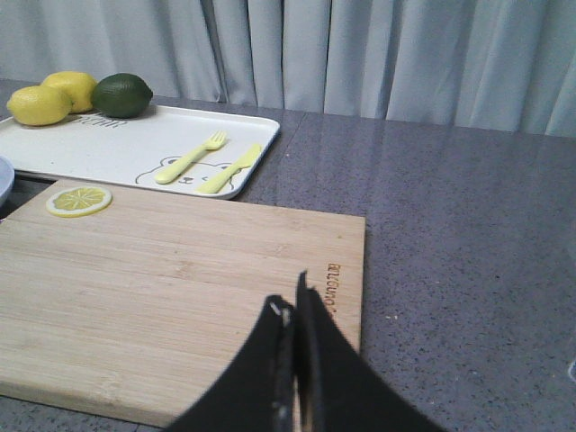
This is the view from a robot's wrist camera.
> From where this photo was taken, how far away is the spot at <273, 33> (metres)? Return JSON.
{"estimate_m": 0.743}
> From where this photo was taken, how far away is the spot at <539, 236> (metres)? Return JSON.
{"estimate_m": 0.459}
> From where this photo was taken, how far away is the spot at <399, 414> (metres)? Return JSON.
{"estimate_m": 0.064}
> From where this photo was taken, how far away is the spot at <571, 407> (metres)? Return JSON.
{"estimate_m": 0.281}
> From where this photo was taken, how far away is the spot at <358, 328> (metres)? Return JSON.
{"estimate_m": 0.313}
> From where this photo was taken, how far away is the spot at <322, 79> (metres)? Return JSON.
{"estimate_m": 0.763}
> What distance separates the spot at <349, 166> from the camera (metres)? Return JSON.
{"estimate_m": 0.591}
